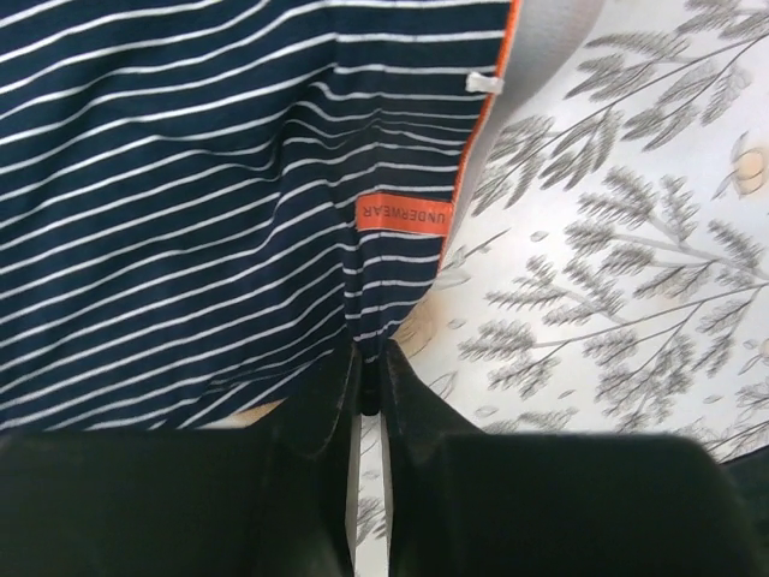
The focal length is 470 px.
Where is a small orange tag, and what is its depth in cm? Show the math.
Position in the image: (377, 210)
Edge pixels: (356, 210), (450, 216)
Apparent size = √((450 − 356)² + (216 − 210)²) = 94 px
Actual size ≈ 2.7 cm
Distance from the camera = focal length × actual size / apparent size = 470 × 2.7 / 94 = 13.5 cm
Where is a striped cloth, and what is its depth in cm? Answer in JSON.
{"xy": [194, 147], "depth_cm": 12.4}
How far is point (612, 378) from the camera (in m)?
0.167
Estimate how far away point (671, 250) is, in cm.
15.1
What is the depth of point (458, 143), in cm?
12.7
